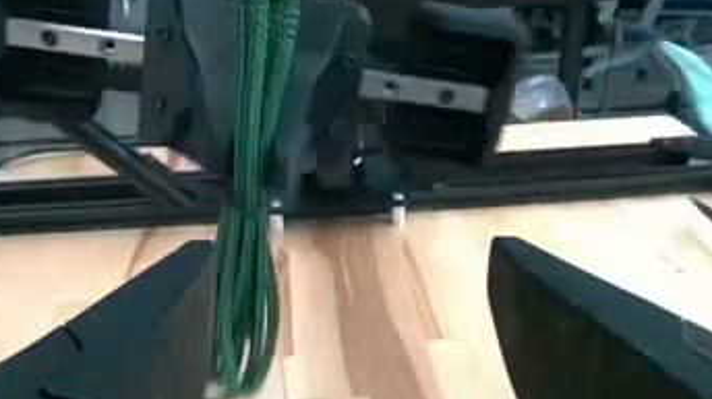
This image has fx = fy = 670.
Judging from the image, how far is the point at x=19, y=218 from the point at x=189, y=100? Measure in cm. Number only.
44.7
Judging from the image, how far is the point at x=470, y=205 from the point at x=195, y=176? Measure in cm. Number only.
25.6
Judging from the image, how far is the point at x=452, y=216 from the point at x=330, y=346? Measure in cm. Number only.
19.9
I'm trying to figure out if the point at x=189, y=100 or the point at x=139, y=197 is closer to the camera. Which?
point at x=189, y=100
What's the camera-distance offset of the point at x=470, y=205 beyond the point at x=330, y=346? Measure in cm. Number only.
16.4
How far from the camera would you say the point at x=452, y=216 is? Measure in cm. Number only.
60.1
